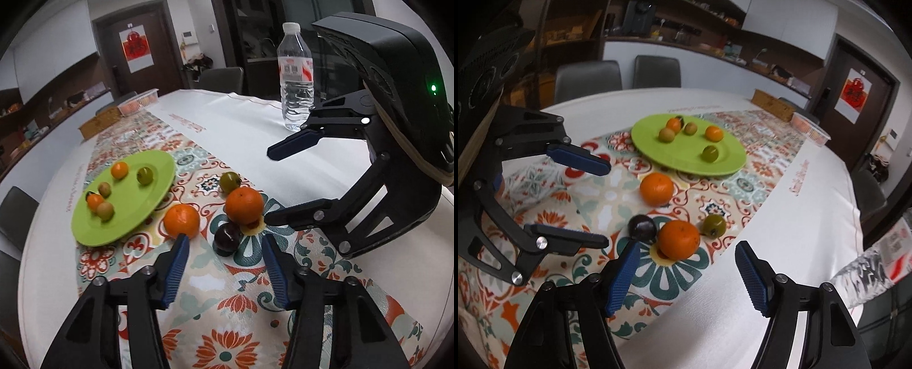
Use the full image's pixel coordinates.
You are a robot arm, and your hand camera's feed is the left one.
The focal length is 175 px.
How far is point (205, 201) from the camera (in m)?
0.222
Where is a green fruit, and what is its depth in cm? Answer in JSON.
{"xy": [230, 181], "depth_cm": 20.9}
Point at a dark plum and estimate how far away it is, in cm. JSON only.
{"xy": [227, 236], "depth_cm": 15.5}
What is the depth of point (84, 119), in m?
1.258
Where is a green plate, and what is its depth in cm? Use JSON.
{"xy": [136, 209], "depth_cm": 22.4}
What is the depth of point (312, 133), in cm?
13.5
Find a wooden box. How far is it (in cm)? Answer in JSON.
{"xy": [98, 126], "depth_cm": 73.3}
